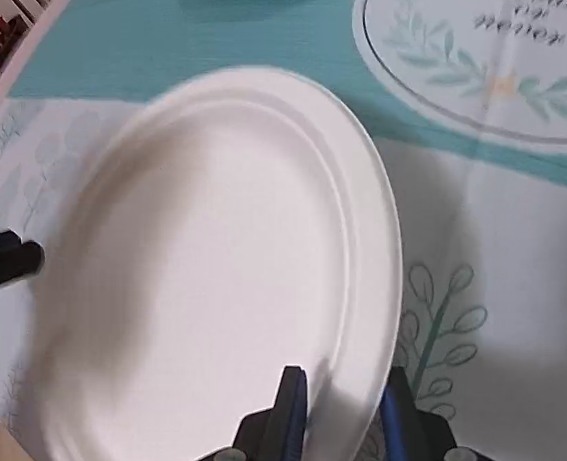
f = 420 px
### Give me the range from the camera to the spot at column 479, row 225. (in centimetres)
I'd say 16.3 cm.

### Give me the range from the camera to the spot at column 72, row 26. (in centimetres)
I'd say 38.1 cm.

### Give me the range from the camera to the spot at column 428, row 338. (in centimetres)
I'd say 15.6 cm.

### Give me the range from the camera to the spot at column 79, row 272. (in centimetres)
I'd say 22.2 cm.

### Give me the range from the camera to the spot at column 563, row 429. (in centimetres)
I'd say 12.2 cm.

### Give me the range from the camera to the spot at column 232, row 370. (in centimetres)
I'd say 16.6 cm.

